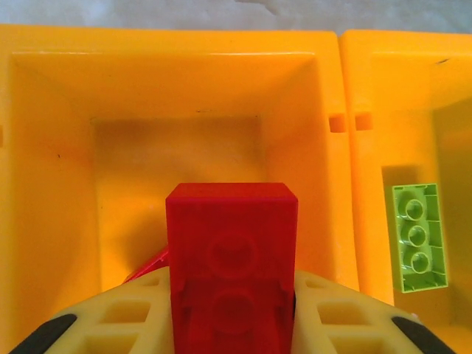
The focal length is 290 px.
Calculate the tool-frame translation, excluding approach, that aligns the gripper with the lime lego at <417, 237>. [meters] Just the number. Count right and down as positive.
(+0.115, +0.039)

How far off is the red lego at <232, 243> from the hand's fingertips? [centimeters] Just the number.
3.3

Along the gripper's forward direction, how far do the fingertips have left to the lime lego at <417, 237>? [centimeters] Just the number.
7.7

